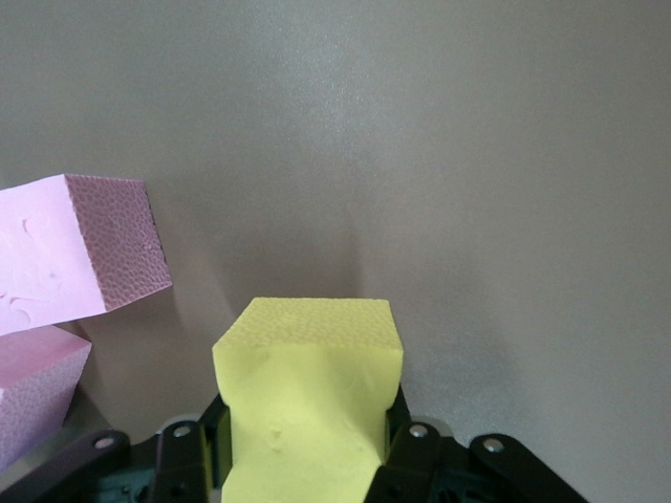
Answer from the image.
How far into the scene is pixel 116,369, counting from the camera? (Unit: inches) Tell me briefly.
The picture puts pixel 116,369 at a depth of 9.3 inches.
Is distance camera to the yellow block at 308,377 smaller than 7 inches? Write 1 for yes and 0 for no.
1
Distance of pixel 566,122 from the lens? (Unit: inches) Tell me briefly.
The distance between the lens and pixel 566,122 is 8.0 inches.
